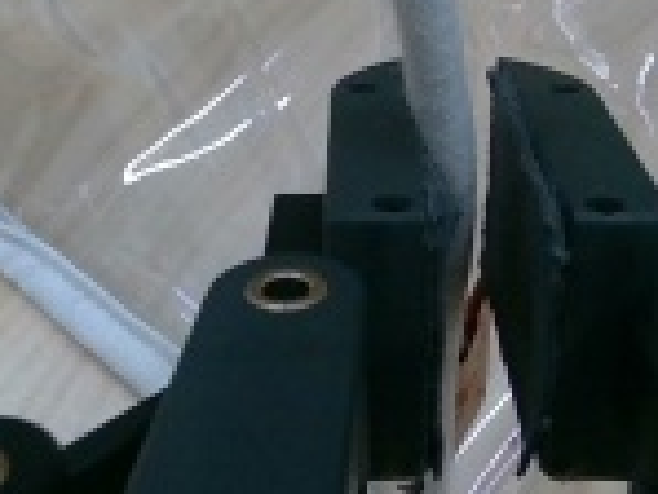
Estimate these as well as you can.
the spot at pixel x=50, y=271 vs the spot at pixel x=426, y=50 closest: spot at pixel x=426, y=50
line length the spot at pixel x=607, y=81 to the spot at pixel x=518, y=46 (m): 0.023
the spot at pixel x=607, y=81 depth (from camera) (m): 0.215
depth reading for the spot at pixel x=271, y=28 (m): 0.230
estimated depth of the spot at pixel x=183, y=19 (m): 0.233
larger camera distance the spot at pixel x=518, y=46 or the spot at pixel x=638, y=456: spot at pixel x=518, y=46
